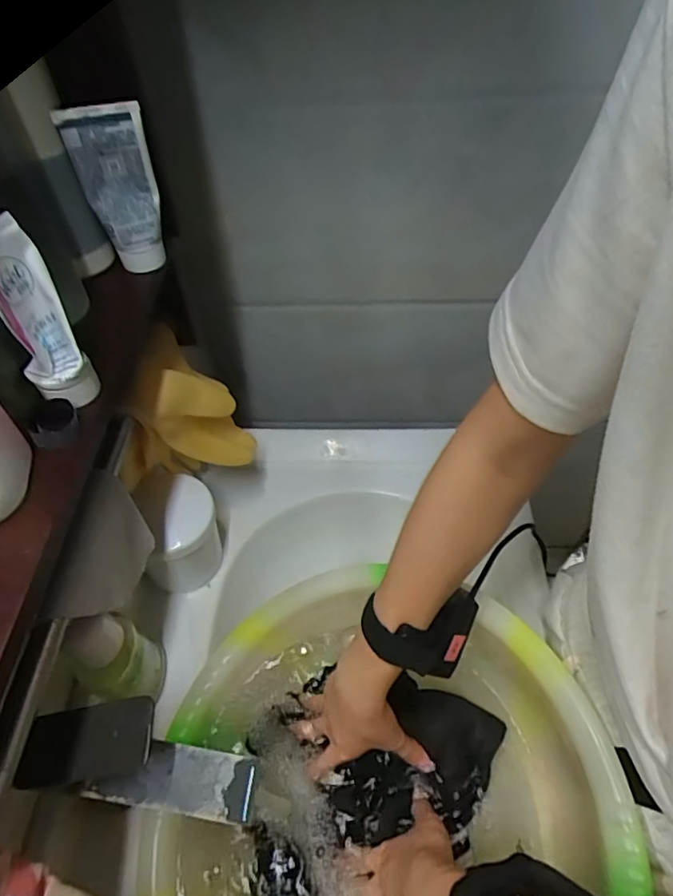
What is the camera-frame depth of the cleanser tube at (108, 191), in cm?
36.9
